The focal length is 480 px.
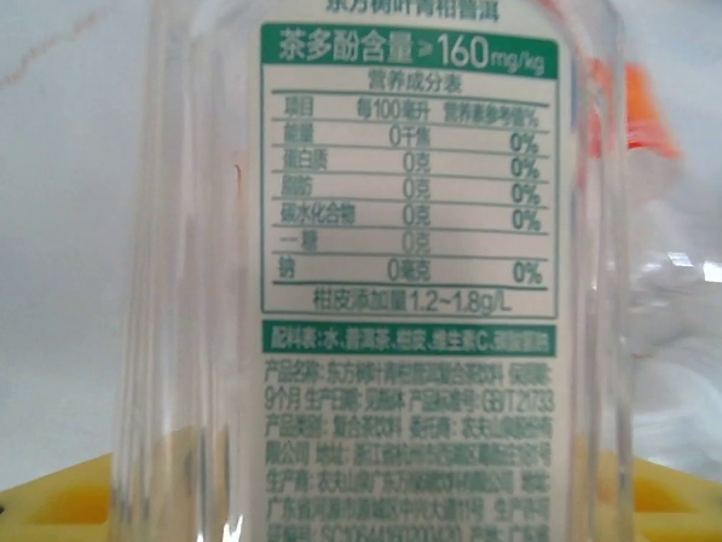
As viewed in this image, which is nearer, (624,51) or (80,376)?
(80,376)

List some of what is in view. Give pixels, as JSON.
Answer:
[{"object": "green-label bottle", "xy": [408, 288]}]

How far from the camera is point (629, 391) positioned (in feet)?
0.531

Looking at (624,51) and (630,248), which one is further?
(624,51)

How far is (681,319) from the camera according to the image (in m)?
0.206

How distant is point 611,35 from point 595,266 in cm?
12.9

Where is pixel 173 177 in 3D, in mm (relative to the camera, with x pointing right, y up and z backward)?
(-69, 34, -173)

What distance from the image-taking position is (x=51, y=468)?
0.465 feet

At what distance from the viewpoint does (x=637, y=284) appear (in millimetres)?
205

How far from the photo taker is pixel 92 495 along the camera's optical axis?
63 mm

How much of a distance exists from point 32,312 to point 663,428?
20.5cm

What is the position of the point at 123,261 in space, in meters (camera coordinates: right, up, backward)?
(-0.082, 0.003, -0.163)

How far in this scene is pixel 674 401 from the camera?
0.498 ft

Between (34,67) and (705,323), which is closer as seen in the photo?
(34,67)

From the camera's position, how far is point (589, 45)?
0.237 meters

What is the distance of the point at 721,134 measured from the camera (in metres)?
0.244

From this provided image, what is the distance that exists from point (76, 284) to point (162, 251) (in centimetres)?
3.0

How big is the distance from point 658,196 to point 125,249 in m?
0.232
